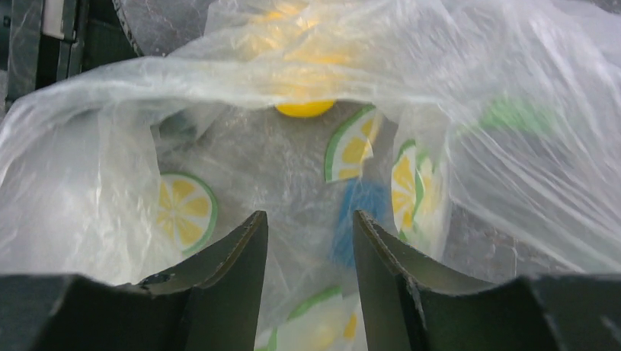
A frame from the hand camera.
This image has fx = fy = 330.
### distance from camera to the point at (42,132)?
About 0.158 m

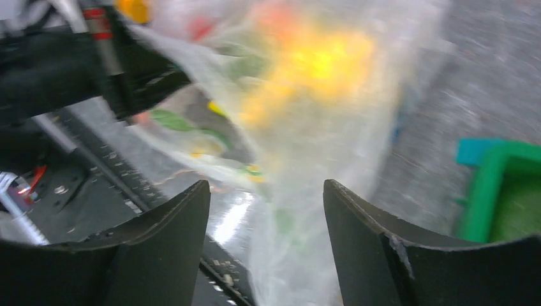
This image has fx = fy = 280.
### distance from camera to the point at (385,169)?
About 0.282 m

